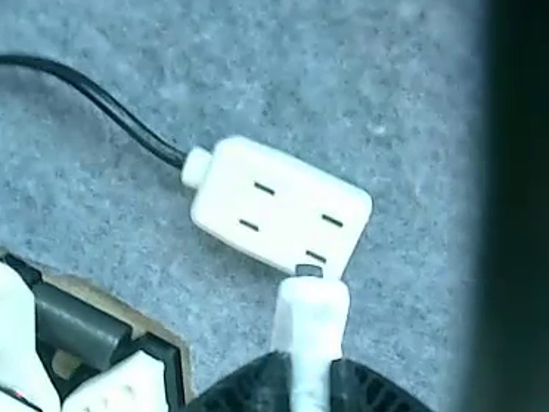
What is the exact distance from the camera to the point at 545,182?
19.7cm

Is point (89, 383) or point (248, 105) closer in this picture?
point (248, 105)

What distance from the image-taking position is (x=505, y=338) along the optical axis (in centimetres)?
21.0

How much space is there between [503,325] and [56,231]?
0.153 m

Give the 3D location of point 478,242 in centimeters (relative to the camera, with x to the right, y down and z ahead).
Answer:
(6.5, 1.1, 20.5)

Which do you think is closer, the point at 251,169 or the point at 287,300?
the point at 287,300

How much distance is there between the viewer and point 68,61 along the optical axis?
0.720 ft

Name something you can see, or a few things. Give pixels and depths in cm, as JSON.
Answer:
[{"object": "white rectangular outlet block", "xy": [279, 204], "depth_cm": 19.8}, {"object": "white two-prong plug", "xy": [310, 318], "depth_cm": 13.8}]

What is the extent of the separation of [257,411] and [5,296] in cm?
12.3

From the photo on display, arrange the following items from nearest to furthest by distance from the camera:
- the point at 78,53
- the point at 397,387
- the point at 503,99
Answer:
1. the point at 397,387
2. the point at 503,99
3. the point at 78,53

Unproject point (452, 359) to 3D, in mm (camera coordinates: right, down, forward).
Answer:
(59, 51, 215)

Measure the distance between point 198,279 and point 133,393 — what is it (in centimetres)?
4.3

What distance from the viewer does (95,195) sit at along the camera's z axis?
229 mm

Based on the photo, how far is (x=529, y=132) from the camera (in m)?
0.194

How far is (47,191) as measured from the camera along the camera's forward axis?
9.14 inches

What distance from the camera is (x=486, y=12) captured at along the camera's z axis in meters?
0.190

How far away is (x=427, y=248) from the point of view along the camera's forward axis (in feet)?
0.687

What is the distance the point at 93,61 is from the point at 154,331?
90 mm
